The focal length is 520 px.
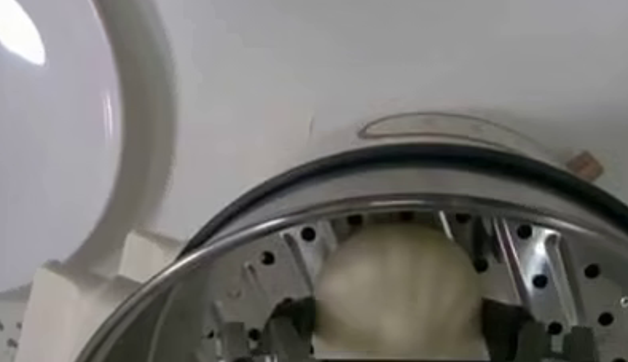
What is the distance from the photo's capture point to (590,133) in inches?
13.30

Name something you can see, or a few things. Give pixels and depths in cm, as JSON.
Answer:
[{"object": "baozi", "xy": [397, 291], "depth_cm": 21.7}, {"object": "steamer", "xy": [177, 324], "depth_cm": 26.1}]

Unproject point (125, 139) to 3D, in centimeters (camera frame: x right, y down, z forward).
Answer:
(-13.3, -2.9, 38.9)

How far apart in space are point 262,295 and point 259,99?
16.5 cm

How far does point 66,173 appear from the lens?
41.2 centimetres

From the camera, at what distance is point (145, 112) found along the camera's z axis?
15.51 inches

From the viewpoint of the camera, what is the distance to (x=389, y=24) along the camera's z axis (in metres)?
0.346

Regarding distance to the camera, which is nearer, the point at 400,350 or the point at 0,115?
the point at 400,350

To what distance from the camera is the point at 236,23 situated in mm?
365

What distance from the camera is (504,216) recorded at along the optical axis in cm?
15.3

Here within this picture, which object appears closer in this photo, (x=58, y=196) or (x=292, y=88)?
(x=292, y=88)

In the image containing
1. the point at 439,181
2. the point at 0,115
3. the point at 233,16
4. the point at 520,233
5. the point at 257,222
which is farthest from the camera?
the point at 0,115

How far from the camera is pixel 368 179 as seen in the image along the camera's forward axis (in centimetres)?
17.5

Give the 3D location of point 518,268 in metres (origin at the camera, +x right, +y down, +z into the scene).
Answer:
(0.092, 0.039, 0.226)

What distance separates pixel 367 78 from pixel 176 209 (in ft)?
0.578

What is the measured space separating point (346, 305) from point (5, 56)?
32.6 centimetres

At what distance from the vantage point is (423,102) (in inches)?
13.97

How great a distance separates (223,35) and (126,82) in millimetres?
80
